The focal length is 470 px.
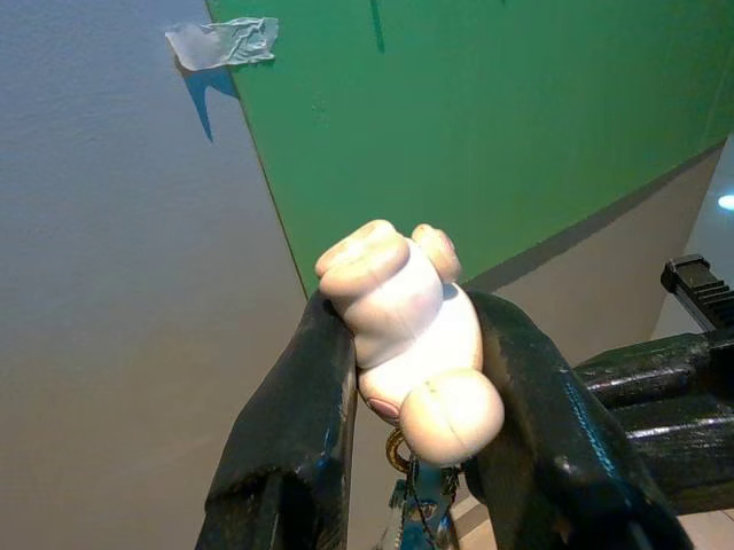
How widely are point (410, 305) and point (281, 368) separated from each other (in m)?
0.023

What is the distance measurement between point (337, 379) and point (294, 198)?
10.54 inches

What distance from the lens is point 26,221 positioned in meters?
0.257

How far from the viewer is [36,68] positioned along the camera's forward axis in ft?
0.738

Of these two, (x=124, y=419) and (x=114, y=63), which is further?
(x=124, y=419)

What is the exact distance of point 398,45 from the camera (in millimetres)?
308

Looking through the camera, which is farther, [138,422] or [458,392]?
[138,422]

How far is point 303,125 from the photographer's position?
301 millimetres

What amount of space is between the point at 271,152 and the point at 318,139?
3.4 cm

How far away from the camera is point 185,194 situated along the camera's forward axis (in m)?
0.290

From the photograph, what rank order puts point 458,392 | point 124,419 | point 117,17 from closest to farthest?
point 458,392, point 117,17, point 124,419

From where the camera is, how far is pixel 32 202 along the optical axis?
253mm

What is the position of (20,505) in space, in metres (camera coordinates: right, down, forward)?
(-0.267, 0.178, 0.358)

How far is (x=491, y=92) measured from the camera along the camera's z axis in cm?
37.1

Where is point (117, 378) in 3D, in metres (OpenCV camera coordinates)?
(-0.184, 0.077, 0.340)

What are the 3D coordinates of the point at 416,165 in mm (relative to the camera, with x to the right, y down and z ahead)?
(36, -84, 367)

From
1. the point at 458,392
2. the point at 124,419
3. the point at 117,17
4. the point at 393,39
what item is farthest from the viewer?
the point at 124,419

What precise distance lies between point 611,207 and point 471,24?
37.0cm

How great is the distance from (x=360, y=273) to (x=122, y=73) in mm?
233

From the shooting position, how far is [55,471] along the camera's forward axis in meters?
0.357

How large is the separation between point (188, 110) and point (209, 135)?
0.059ft

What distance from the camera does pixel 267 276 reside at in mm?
356
